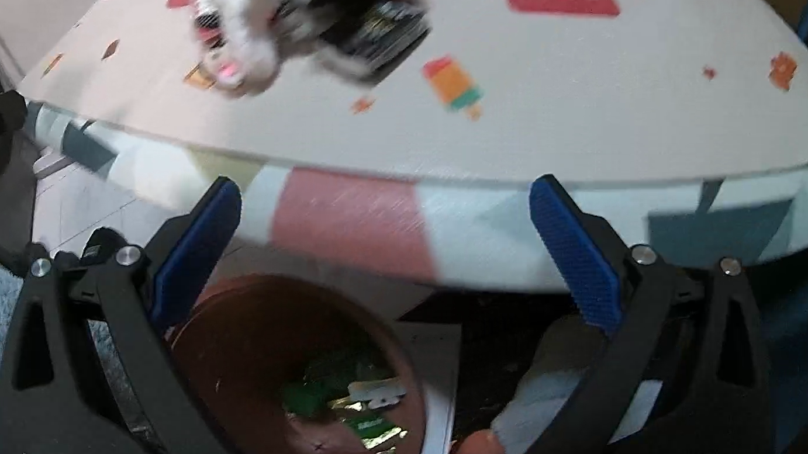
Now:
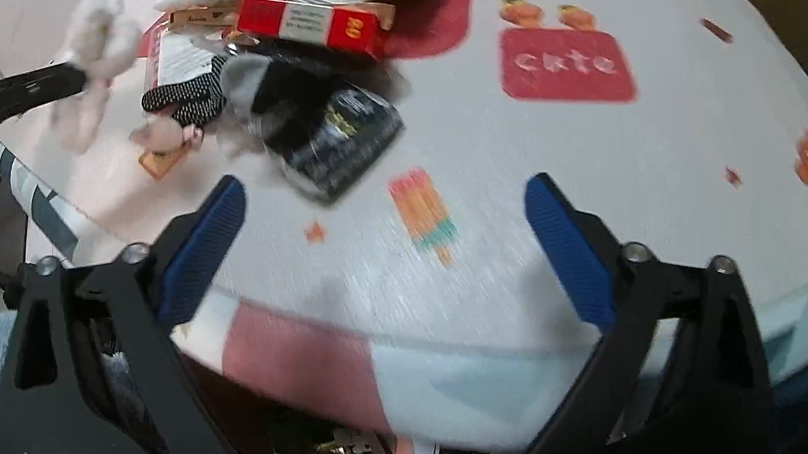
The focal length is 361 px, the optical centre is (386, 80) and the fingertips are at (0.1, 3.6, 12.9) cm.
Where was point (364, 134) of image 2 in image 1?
[399, 33]
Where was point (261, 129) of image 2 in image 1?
[313, 27]
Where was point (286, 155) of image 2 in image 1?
[337, 43]
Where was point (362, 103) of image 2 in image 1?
[396, 11]
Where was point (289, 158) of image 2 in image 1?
[340, 45]
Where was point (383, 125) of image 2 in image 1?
[414, 27]
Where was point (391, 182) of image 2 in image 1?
[425, 65]
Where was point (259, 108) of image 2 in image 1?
[316, 4]
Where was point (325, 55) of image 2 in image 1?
out of view
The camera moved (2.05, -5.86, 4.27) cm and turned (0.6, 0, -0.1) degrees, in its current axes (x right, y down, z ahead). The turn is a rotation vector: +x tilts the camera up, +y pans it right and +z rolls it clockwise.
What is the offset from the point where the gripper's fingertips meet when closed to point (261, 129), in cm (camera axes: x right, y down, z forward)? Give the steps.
In image 1: (313, 27)
Lens distortion: small
With the camera's turn undone = (313, 27) rotated by (-0.6, 0, 0.1) degrees = (313, 31)
Disparity in y = 31 - 129 = -98 px
Pixels from centre = 31 - 80 = -49 px
Depth = (focal length * move down - pixels from centre * move ahead) / disparity = (361 * (-5.86) - (-49) * 4.27) / (-98) = (-2115.46 - (-209.23)) / (-98) = -1906.23 / (-98) = 19.5 cm
Right of the camera ~ -7.1 cm
Down from the camera ~ 2.8 cm
From the fingertips = (right, down, depth) - fingertips = (-7.1, 2.8, 19.5) - (0.1, 3.6, 12.9) = (-7.2, -0.8, 6.6) cm
Between the fingers? no
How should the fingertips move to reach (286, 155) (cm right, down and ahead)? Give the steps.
In image 1: (337, 43)
Lens distortion: small
With the camera's turn undone = (337, 43) rotated by (-0.6, 0, 0.1) degrees = (337, 47)
Disparity in y = 47 - 155 = -108 px
Pixels from centre = 47 - 80 = -33 px
Depth = (focal length * move down - pixels from centre * move ahead) / disparity = (361 * (-5.86) - (-33) * 4.27) / (-108) = (-2115.46 - (-140.91)) / (-108) = -1974.55 / (-108) = 18.3 cm
Right of the camera ~ -5.3 cm
Down from the camera ~ 4.0 cm
From the fingertips = (right, down, depth) - fingertips = (-5.3, 4.0, 18.3) - (0.1, 3.6, 12.9) = (-5.4, 0.4, 5.4) cm
Between the fingers? no
